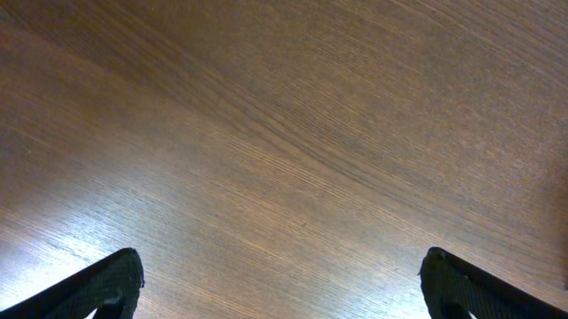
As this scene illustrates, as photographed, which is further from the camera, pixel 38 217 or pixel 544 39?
pixel 38 217

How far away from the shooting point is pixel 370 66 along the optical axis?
26.8 centimetres

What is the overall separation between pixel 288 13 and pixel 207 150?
15.0cm

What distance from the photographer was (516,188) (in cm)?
28.3

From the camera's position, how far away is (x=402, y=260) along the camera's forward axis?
0.297 metres

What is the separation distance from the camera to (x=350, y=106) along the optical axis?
27.4 centimetres

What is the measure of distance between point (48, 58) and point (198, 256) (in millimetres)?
242

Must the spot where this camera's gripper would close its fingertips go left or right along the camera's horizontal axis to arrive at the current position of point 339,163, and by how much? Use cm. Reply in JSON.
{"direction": "right", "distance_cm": 5.4}

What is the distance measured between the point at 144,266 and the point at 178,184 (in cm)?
9.9

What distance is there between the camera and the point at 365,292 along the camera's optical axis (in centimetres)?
30.3

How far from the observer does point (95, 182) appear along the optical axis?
291mm

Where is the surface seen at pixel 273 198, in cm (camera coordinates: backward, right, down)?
(-29.0, -1.2, 3.8)

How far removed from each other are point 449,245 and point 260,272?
19.7 centimetres

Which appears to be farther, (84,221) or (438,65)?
(84,221)

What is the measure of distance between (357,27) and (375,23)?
1.7 centimetres

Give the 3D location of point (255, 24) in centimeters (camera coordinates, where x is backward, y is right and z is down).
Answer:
(-26.5, -2.8, -12.6)

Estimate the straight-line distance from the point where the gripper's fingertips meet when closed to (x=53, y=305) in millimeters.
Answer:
59

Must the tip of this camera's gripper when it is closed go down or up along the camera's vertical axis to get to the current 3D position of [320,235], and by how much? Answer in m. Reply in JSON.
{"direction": "down", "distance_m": 0.043}

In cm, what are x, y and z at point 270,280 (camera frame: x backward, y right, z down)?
(-30.4, -1.6, 12.7)

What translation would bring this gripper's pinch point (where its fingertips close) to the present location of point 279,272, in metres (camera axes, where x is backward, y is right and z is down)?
(-0.207, -0.006, 0.084)

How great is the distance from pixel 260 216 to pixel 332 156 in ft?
0.310

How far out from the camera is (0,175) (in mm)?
291

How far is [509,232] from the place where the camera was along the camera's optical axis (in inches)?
11.41

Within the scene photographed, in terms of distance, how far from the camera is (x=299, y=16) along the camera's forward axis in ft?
0.863
